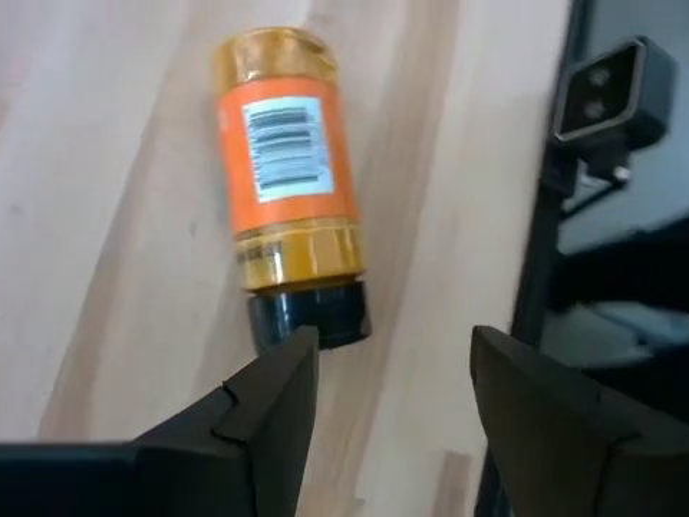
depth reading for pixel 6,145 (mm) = 168
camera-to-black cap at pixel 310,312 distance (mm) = 154
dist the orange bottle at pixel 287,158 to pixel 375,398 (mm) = 113
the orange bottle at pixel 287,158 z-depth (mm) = 156
